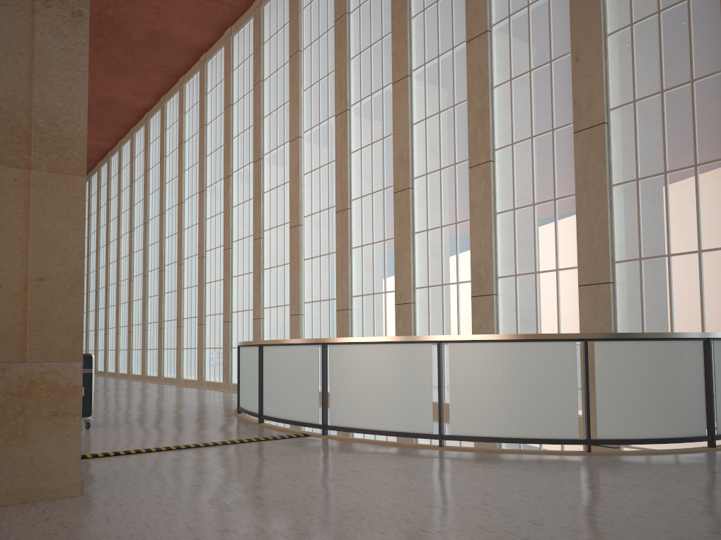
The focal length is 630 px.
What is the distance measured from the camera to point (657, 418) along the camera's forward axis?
9.12m

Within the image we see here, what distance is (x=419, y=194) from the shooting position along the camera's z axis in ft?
62.3

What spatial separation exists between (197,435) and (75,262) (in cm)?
550

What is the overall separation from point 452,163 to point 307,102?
9132mm

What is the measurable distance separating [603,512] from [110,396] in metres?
19.3

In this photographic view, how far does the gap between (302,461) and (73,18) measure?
616 cm

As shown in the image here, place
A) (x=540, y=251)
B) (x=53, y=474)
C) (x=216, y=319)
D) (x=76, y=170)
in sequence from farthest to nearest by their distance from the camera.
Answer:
1. (x=216, y=319)
2. (x=540, y=251)
3. (x=76, y=170)
4. (x=53, y=474)

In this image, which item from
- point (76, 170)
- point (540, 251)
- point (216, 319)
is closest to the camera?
point (76, 170)

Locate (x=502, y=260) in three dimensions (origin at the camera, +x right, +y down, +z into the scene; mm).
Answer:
(3650, -239, 16121)

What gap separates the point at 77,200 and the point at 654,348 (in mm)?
8072

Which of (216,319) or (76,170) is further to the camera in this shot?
(216,319)

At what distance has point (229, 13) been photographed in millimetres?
30168

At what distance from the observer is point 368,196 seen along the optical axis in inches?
833

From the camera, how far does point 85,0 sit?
735 cm

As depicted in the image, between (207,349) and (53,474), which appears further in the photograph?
(207,349)

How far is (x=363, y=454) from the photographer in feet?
29.9

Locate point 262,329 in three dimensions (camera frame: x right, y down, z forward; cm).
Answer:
(-422, 257, 2675)

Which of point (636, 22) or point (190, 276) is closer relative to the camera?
point (636, 22)

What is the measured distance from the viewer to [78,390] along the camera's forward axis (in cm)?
679

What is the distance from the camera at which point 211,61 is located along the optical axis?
33543mm

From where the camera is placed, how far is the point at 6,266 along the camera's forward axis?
6.56m

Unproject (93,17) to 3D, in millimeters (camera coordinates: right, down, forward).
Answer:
(-12573, -11888, 30352)

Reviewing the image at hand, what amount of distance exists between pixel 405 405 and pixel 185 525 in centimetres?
515
